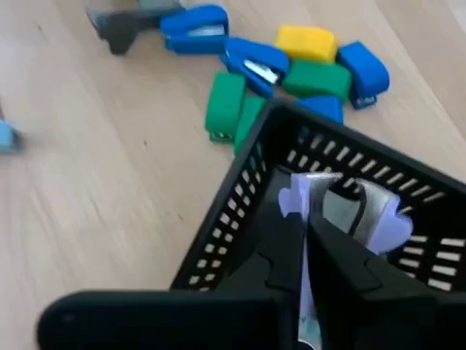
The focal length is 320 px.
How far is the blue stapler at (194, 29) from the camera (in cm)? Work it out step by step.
Actual size ≈ 3.8 cm
Edges: (161, 29), (228, 29)
Apparent size = 228 - 161 = 67 px
Distance = focal length · actual size / apparent size = 320 · 3.8 / 67 = 18.1 cm
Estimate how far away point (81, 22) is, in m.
0.188
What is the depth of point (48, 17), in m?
0.187
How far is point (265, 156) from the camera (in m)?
0.159
